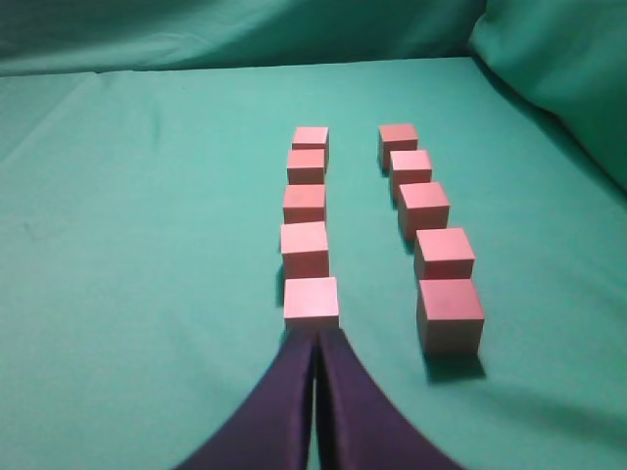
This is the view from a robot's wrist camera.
**Question:** How far are the green table seen at [148, 246] and point [478, 218] from each other, in cm?
**Answer:** 24.5

**Question:** How far are point [75, 328] and point [408, 442] from each other, in cm?
**Answer:** 27.4

**Question:** How far are point [185, 283] and point [546, 343] from each other, in cm?
**Answer:** 22.2

**Question:** How far are point [345, 202] and point [236, 95] from each other, in cm?
**Answer:** 26.7

